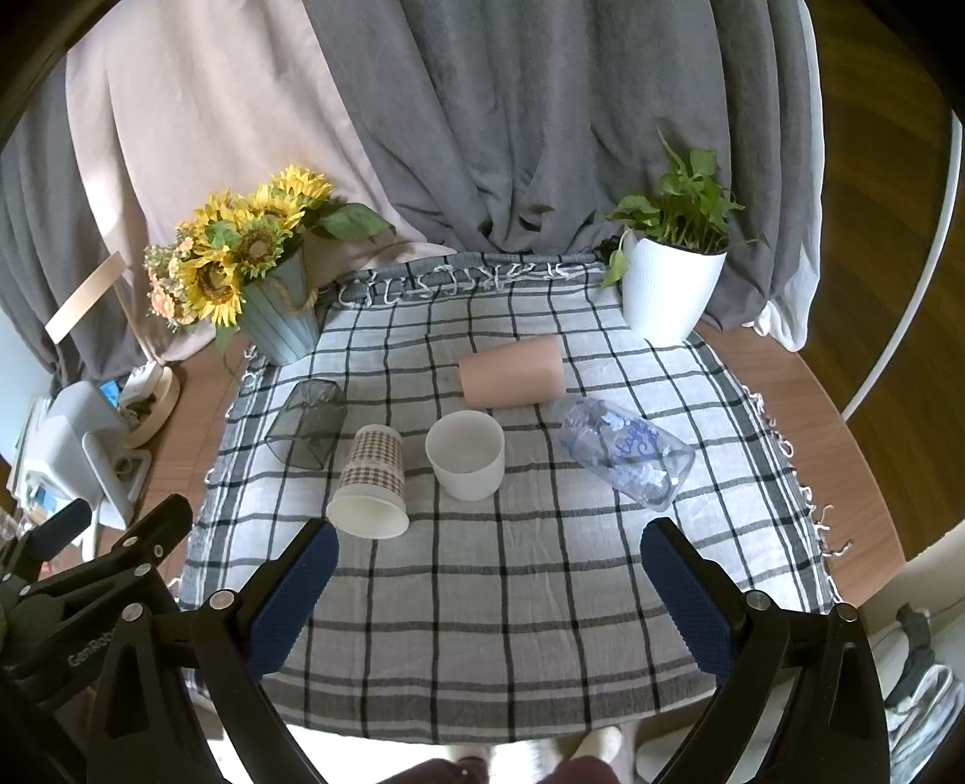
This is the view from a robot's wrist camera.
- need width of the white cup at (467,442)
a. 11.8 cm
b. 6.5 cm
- b
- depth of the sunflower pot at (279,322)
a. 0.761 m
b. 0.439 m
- b
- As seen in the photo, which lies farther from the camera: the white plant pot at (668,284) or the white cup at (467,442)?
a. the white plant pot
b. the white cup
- a
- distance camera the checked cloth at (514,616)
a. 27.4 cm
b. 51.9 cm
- a
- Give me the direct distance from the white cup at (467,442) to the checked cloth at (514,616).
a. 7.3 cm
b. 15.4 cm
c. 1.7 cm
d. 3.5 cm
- b
